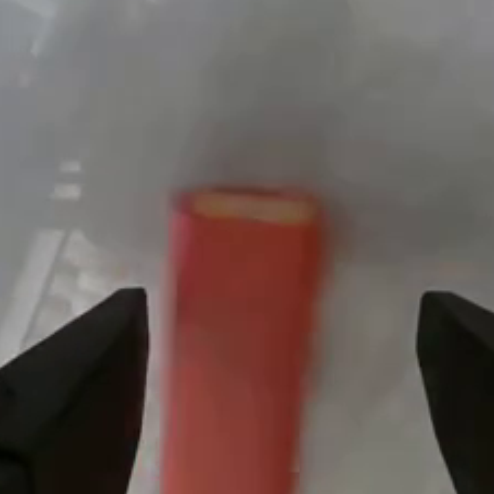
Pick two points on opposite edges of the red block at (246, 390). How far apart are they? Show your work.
Physical span ~ 2.4 cm
Endpoints: (162, 386), (303, 393)
Span in the image = sqrt((303 - 162)**2 + (393 - 386)**2) = 141 px
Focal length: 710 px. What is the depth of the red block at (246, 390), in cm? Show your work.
Distance from the camera = focal length * physical span / span in the image = 710 * 2.4 / 141 = 12.1 cm
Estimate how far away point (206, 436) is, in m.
0.122
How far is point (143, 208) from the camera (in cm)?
12.6
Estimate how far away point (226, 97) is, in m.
0.119
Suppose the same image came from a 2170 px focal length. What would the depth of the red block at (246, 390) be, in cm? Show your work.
Distance from the camera = focal length * physical span / span in the image = 2170 * 2.4 / 141 = 36.9 cm
